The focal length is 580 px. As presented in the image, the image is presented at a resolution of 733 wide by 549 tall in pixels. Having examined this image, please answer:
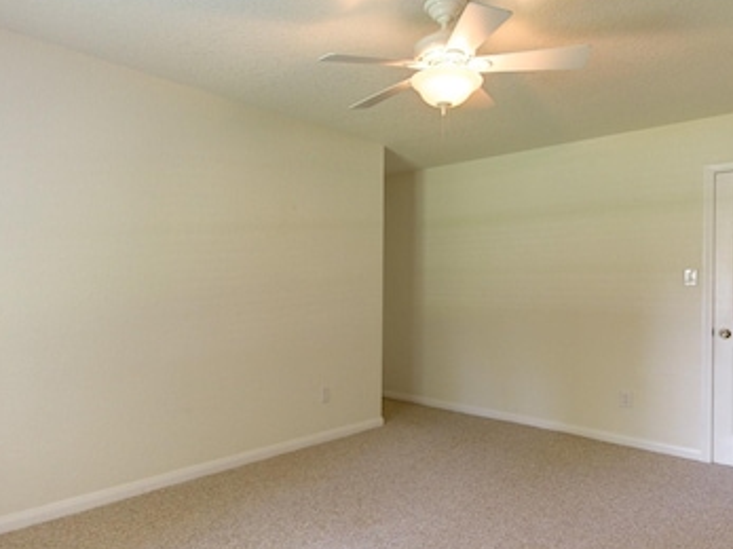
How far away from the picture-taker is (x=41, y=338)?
262 cm

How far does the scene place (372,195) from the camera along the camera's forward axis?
15.1 ft

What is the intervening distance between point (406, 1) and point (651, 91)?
187 centimetres

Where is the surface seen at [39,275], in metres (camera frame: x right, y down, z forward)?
(-1.57, 0.01, 2.61)

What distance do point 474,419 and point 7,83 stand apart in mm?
4131

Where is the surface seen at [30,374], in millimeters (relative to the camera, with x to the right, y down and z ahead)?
(-1595, 476, 2579)

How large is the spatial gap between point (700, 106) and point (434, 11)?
7.60ft

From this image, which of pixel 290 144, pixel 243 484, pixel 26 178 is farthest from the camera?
pixel 290 144

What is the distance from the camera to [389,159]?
5132 mm

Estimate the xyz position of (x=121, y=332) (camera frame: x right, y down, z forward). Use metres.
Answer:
(-1.31, 0.31, 2.94)

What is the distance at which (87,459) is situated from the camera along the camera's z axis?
2.80 metres

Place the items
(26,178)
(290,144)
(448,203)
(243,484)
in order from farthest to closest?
(448,203), (290,144), (243,484), (26,178)

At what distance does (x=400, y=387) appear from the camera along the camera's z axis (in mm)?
5724

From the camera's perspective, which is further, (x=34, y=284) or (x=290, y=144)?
(x=290, y=144)

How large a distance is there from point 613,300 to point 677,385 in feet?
2.30

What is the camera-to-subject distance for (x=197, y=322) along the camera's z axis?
131 inches

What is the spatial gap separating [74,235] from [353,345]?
2279 millimetres

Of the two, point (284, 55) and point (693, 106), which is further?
point (693, 106)

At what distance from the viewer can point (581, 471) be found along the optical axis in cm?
371

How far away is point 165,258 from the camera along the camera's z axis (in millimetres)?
3159

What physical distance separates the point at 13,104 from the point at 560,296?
3922 millimetres

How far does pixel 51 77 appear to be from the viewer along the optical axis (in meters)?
2.67

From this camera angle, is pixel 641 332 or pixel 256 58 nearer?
pixel 256 58
